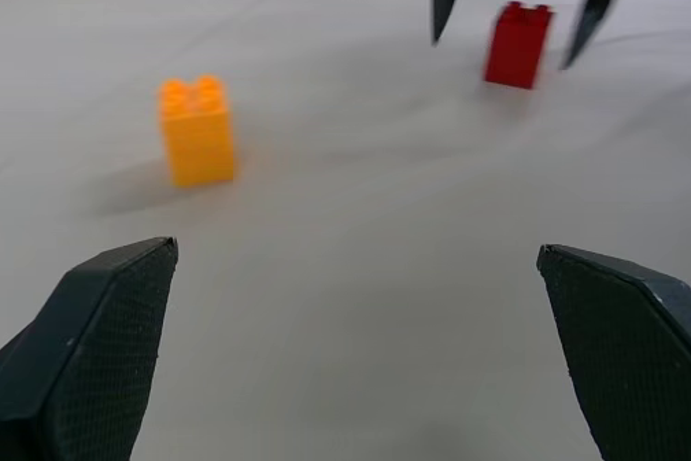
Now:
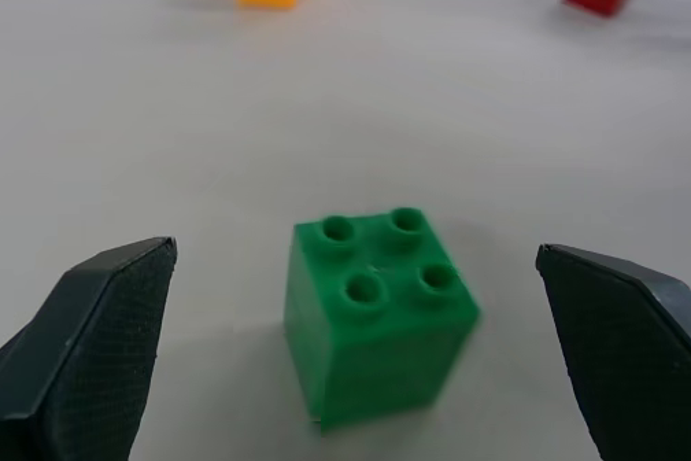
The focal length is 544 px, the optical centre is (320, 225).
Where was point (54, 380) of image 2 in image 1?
on the gripper
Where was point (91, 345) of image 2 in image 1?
on the gripper
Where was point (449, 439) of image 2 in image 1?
out of view
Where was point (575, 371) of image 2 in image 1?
on the gripper
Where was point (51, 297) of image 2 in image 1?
on the gripper
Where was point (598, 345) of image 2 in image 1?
on the gripper
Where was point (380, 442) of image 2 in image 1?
out of view
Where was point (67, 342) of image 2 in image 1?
on the gripper
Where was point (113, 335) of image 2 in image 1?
on the gripper
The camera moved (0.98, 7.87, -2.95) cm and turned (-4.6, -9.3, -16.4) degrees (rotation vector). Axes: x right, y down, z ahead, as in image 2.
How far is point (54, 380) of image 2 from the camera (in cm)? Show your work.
Same point in image 1: it moves with the camera, so can't triangulate
Depth by eye ≈ 5.9 cm
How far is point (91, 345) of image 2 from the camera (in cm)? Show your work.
Same point in image 1: it moves with the camera, so can't triangulate
Depth by eye ≈ 6.5 cm
